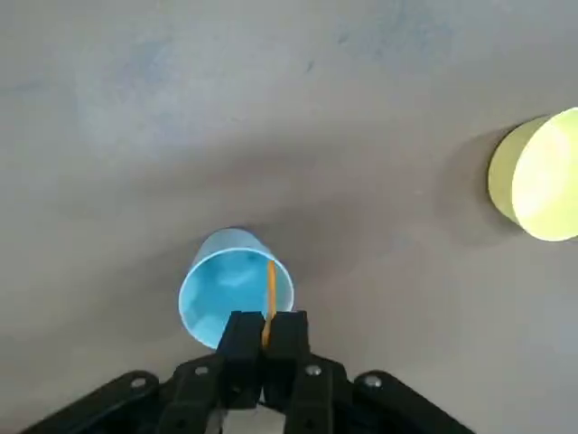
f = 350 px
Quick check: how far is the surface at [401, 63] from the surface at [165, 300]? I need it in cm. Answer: 28.8 cm
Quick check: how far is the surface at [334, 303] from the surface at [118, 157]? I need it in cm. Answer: 23.0 cm
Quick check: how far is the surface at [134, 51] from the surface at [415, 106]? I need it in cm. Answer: 23.2 cm
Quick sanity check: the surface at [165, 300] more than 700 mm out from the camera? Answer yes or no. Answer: No
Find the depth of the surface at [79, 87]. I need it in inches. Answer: 9.9 in
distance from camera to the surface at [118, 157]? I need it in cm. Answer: 27.0 cm
